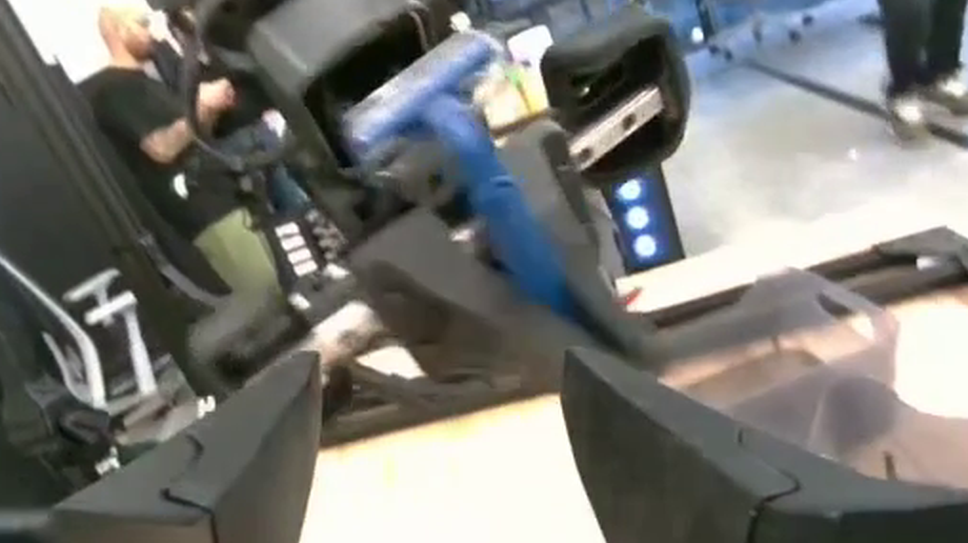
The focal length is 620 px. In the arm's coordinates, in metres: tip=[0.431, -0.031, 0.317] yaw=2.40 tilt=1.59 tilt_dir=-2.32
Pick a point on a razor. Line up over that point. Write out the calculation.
Razor: at (498, 225)
Spot straight below the gripper: below the picture
Error right in the picture ≈ 0.020 m
Error up in the picture ≈ 0.060 m
Picture right, in the arm's axes = (cos(yaw), sin(yaw)) = (cos(2.40), sin(2.40)) = (-0.737, 0.675)
Picture up, in the arm's axes = (-sin(yaw), cos(yaw)) = (-0.675, -0.737)
Move = error right * picture right + error up * picture up = 0.020 * (-0.737, 0.675) + 0.060 * (-0.675, -0.737) = (-0.055, -0.031) m
Goal = tip + move = (0.431, -0.031) + (-0.055, -0.031) = (0.376, -0.062) m
Distance to move = sqrt((-0.055)^2 + (-0.031)^2) = 0.063 m
Already lined up (within 0.02 m)? 0.063 >= 0.02, so no
